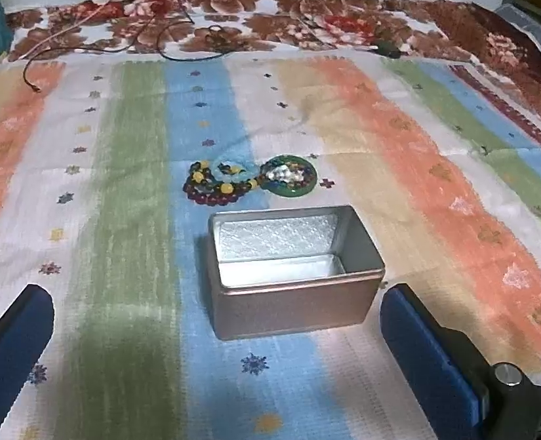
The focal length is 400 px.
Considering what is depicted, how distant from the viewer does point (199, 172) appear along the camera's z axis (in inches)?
19.85

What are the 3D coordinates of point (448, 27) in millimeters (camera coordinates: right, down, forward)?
(568, -565, 1052)

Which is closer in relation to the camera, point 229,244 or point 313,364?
point 313,364

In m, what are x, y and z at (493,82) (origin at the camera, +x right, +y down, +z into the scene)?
(0.611, -0.345, 0.919)

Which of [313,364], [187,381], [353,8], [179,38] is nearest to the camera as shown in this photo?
[187,381]

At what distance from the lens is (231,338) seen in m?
0.333

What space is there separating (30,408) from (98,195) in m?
0.272

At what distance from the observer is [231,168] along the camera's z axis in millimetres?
520

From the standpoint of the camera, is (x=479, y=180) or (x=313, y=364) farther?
(x=479, y=180)

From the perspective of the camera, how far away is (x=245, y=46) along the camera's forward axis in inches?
34.24

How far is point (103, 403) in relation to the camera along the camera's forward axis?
0.267 m

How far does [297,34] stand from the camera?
0.934 metres

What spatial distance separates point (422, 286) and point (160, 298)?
0.259m

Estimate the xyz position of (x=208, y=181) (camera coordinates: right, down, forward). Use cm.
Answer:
(-7.7, -4.8, 49.2)

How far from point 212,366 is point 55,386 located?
0.425ft

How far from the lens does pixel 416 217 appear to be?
482 millimetres

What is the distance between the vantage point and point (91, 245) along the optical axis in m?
0.389

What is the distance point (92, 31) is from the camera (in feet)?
2.778

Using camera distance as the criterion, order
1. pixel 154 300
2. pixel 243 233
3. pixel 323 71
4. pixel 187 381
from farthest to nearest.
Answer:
1. pixel 323 71
2. pixel 243 233
3. pixel 154 300
4. pixel 187 381

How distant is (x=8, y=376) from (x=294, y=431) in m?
0.240

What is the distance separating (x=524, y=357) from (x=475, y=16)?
1.172m

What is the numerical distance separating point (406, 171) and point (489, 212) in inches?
5.34

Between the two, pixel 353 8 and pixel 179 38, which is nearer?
pixel 179 38
